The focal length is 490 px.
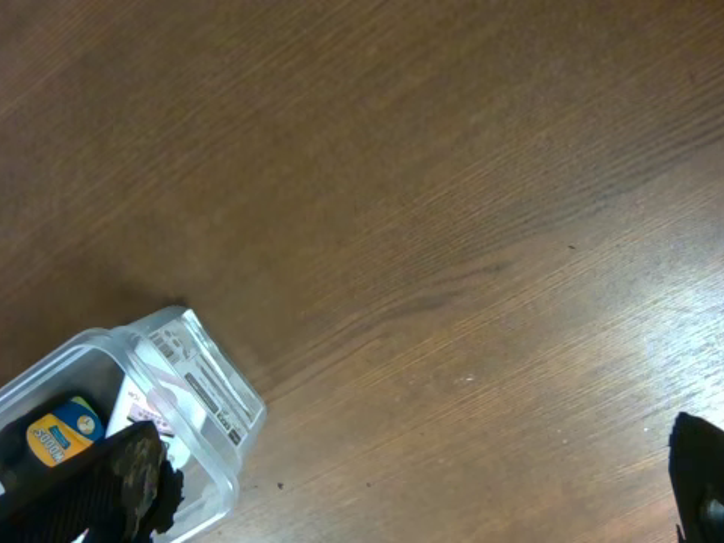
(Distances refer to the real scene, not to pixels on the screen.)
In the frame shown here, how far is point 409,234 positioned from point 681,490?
0.871ft

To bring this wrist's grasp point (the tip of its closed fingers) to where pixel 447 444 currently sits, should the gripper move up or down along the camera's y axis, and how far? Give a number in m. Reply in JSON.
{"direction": "down", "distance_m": 0.097}

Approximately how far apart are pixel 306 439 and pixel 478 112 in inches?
10.70

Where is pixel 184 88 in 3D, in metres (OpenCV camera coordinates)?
(-0.118, -0.123, 0.337)

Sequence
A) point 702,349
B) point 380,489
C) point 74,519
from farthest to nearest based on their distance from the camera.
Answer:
point 380,489, point 702,349, point 74,519

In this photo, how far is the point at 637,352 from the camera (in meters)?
0.33

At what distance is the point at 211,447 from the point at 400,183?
0.20 m

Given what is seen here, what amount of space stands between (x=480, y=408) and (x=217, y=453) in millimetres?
184

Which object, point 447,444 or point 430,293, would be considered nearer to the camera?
point 430,293

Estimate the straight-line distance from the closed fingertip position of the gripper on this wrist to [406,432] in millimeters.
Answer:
291

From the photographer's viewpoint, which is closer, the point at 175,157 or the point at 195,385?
the point at 195,385

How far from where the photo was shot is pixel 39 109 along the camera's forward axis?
35.4cm

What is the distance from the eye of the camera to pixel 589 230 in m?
0.32

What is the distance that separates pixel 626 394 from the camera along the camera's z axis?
0.34 m

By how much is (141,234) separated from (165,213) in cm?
2.5

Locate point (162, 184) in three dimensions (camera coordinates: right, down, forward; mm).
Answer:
(-140, -61, 354)

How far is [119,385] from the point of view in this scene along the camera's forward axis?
38.9cm

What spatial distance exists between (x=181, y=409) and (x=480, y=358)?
19.9 centimetres

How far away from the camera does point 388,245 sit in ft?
1.12

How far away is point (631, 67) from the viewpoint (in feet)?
0.96

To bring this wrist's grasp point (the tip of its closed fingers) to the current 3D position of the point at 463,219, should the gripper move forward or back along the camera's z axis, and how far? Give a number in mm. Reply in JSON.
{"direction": "forward", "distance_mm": 234}

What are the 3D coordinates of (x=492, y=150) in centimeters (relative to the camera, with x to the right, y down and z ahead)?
(8.6, -8.0, 31.6)

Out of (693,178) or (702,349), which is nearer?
(693,178)

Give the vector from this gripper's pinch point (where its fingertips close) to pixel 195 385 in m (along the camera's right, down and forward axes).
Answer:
(-0.112, 0.038, 0.223)

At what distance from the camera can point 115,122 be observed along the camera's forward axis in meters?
0.35

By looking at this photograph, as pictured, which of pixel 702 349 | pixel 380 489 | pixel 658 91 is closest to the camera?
pixel 658 91

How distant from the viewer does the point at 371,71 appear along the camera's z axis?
317 millimetres
